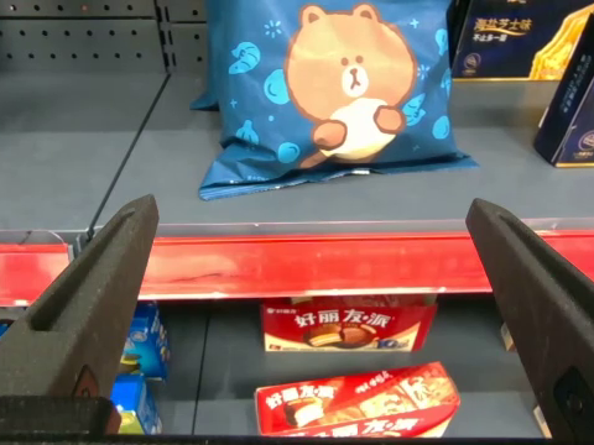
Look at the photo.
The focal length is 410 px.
If I drew a straight line from pixel column 292, row 340 to the bear-printed bag seen at column 332, row 93, how long would it be? Round it.
46 centimeters

Pick the nearer of the bear-printed bag seen at column 332, row 93 and pixel column 146, row 319.
the bear-printed bag seen at column 332, row 93

Now determine: pixel column 63, row 101 or pixel column 292, row 340, which is farther from the camera?
pixel column 292, row 340

Could you estimate how far pixel column 196, row 315 is from the camera? Round it.
68 centimeters

Distance of pixel column 323, row 343 from the lens? Round it.
63 centimeters

How far back from the lens is pixel column 46, row 391? Round it.
6 centimeters

depth of pixel column 159, row 281
Round it.
26 centimeters

